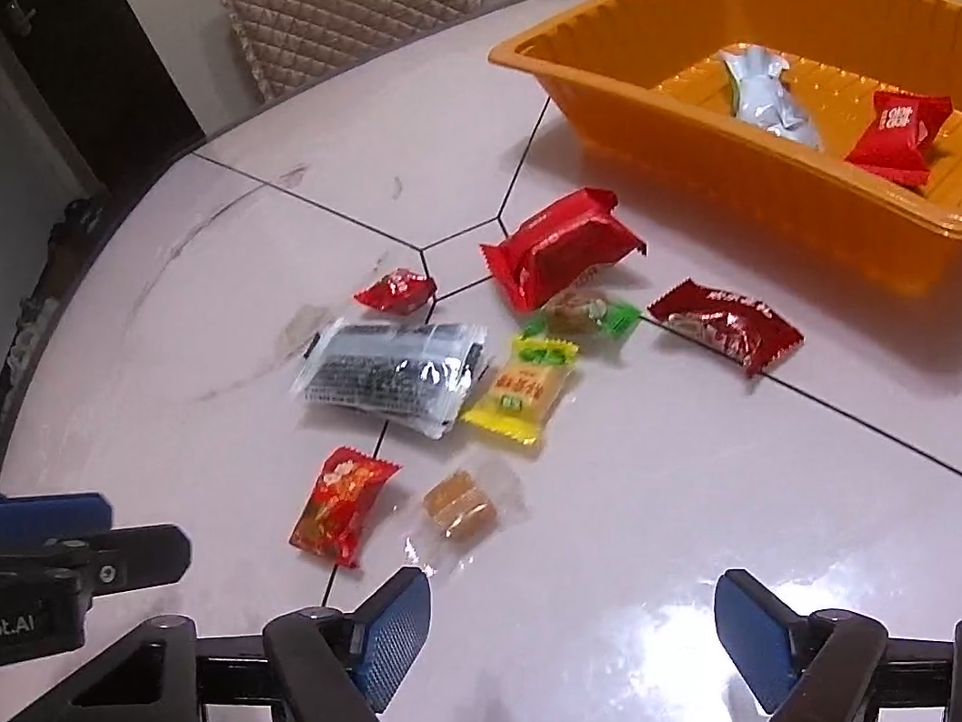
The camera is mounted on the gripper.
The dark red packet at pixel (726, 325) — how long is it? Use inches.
2.1 in

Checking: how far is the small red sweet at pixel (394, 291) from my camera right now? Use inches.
11.9 in

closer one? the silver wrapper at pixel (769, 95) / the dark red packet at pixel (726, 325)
the dark red packet

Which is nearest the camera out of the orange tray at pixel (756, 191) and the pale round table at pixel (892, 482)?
the pale round table

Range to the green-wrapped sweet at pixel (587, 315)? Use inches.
10.5 in

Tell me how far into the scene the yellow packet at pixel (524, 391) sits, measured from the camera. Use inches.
10.1 in

